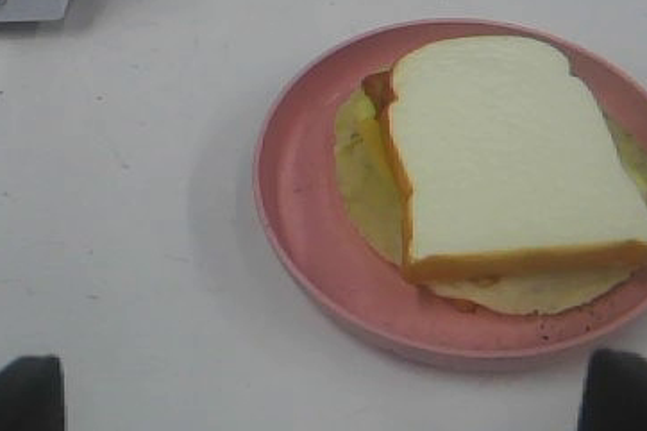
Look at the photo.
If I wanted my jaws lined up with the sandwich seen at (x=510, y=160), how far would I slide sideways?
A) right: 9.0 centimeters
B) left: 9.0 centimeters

A) right: 9.0 centimeters

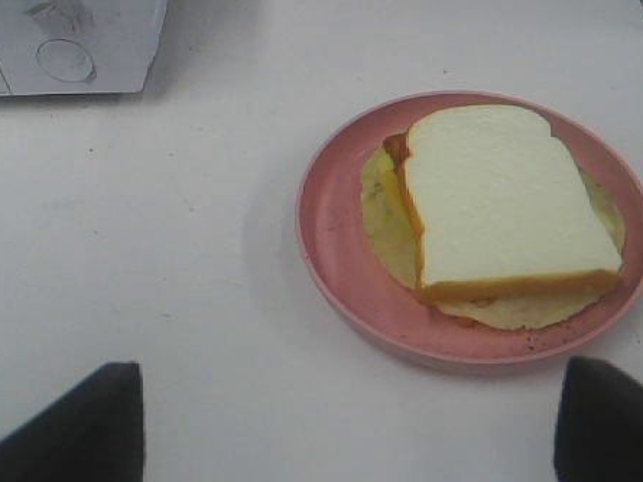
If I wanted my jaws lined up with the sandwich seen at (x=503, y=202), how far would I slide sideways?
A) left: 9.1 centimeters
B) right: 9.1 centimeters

B) right: 9.1 centimeters

